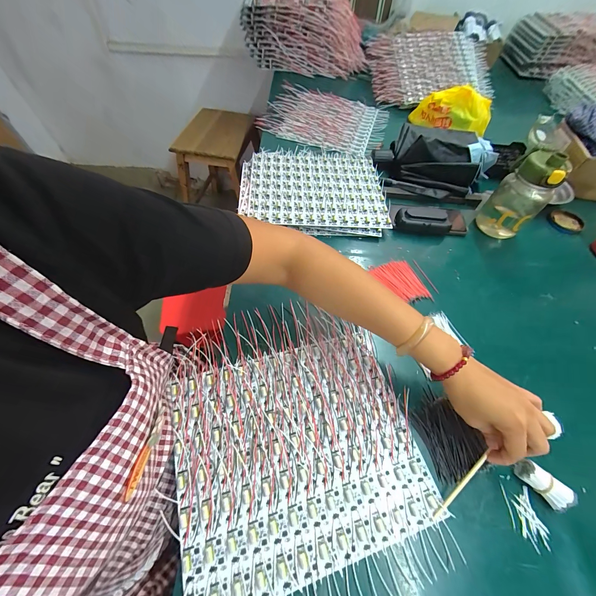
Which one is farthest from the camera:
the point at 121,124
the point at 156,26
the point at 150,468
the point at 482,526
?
the point at 121,124

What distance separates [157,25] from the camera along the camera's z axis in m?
0.98

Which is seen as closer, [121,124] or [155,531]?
[155,531]

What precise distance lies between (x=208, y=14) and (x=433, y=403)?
4.517 ft

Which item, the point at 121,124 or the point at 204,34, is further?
the point at 121,124

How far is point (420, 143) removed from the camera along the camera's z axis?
59.0cm

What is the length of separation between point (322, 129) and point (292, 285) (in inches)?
23.74

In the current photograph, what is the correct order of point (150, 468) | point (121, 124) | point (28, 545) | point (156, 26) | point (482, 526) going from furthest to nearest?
point (121, 124), point (156, 26), point (482, 526), point (150, 468), point (28, 545)

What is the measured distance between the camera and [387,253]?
0.53m

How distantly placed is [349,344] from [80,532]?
1.102ft

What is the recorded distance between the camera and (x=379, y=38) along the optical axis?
32.80 inches

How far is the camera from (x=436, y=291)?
0.48 meters

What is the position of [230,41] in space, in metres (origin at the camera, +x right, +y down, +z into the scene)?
(-0.244, -0.925, 0.957)

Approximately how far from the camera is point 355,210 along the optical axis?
550 millimetres

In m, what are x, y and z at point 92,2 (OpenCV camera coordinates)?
(-0.729, -1.050, 0.943)

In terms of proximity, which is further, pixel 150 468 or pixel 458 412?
pixel 458 412

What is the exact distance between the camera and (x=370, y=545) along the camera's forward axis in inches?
11.36

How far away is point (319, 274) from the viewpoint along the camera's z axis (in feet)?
1.03

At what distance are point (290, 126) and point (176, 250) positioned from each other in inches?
26.59

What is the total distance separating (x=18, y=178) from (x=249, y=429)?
31.4 centimetres

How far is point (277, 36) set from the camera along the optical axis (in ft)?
2.87

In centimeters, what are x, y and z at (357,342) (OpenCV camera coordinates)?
(9.3, 6.9, 41.3)

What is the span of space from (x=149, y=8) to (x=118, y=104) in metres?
0.44
